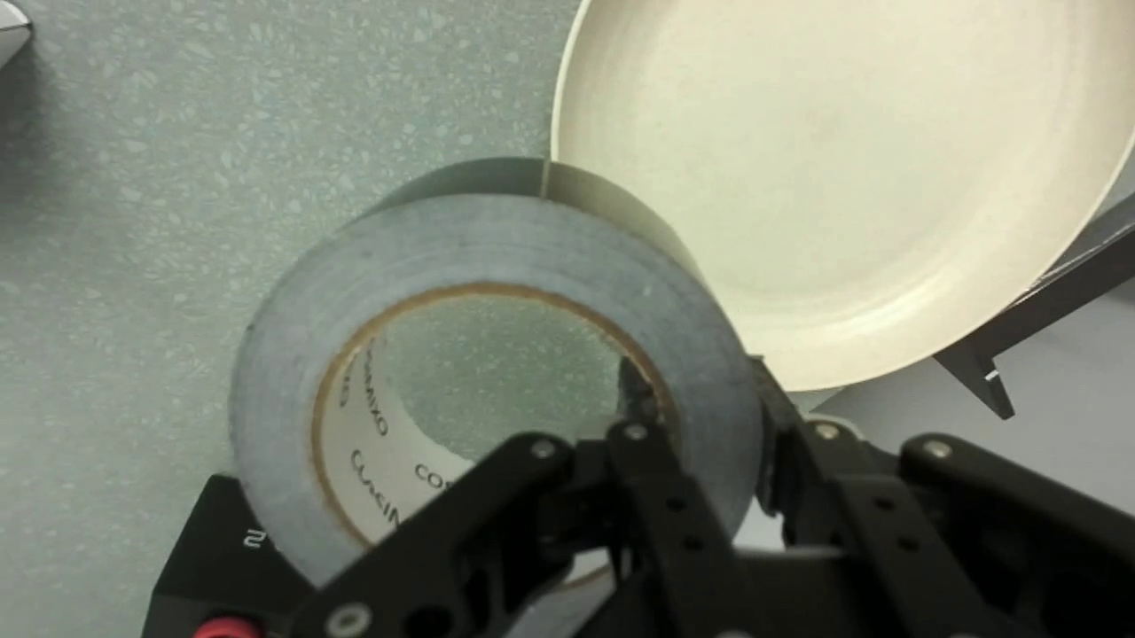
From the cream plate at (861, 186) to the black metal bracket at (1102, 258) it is 28.5 cm.
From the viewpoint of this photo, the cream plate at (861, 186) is 31.3 cm away.
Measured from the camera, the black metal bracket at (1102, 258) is 46.5 cm away.
